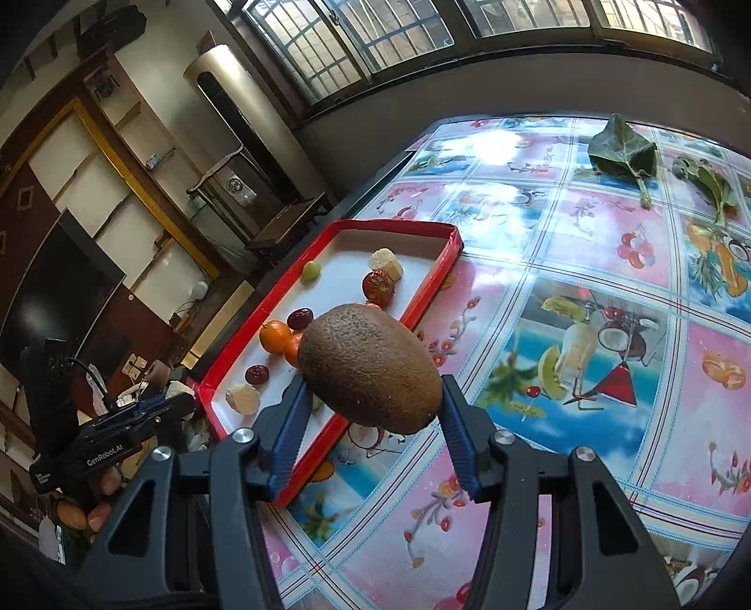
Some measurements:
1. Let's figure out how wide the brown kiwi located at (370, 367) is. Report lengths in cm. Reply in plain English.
For the brown kiwi located at (370, 367), the width is 4.3 cm.
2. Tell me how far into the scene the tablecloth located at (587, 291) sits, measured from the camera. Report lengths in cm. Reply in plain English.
From where the picture was taken, the tablecloth located at (587, 291) is about 17.9 cm away.
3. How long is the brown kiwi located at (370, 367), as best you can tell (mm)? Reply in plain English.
The true length of the brown kiwi located at (370, 367), not its pixel size, is 61 mm.
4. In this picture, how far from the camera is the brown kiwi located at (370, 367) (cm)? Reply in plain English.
The depth of the brown kiwi located at (370, 367) is 10.0 cm.
